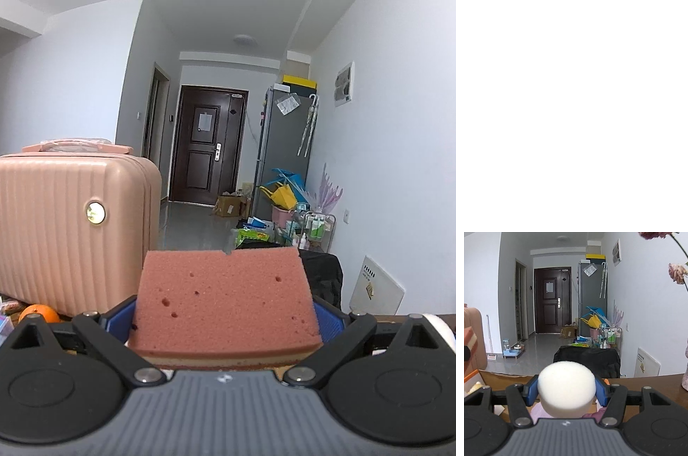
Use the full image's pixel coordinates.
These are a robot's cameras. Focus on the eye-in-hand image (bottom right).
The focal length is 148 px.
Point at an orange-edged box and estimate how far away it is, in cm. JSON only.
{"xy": [469, 377], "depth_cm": 30.0}
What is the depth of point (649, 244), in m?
0.868
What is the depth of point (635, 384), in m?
0.403
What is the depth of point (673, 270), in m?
0.302
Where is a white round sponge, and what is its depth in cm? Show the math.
Location: (566, 388)
Edge pixels: (538, 389), (596, 389)
Span in the image = 596 - 538 = 58 px
True span ~ 4.7 cm
Distance from the camera = focal length * true span / span in the image = 148 * 4.7 / 58 = 12.0 cm
